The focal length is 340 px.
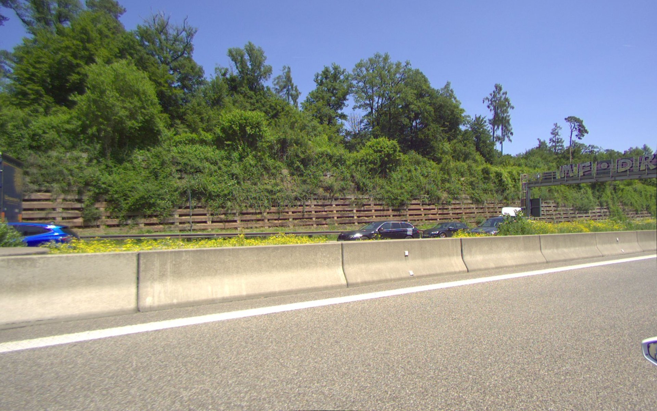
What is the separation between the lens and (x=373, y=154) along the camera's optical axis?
120ft

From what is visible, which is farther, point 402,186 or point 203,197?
point 402,186

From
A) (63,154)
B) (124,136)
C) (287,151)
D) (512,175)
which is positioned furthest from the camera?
(512,175)

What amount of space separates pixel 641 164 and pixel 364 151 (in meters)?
28.8

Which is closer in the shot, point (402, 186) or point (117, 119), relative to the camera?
point (117, 119)

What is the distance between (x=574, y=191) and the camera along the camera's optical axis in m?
59.1

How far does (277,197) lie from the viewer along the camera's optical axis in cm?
3059

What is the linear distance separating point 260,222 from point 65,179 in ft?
45.8

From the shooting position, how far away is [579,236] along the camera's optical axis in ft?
37.9

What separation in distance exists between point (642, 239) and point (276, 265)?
640 inches

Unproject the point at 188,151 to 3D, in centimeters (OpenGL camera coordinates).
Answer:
(-1186, 450, -2796)

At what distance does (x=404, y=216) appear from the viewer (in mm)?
38175

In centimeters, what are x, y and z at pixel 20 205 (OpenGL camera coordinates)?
(-1264, 11, -1371)

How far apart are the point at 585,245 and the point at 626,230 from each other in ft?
11.7

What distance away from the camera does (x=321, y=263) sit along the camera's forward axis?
252 inches

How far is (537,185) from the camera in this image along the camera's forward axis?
176 ft

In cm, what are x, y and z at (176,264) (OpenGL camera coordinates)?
(-238, -84, -517)

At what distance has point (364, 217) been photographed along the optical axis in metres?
35.2

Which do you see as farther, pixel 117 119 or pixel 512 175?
pixel 512 175

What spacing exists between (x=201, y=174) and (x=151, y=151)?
13.2ft

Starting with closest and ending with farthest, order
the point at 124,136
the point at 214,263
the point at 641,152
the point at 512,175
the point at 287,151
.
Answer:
the point at 214,263 → the point at 124,136 → the point at 287,151 → the point at 641,152 → the point at 512,175

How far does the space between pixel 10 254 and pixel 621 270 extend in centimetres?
1222

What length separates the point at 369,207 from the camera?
36.0 metres
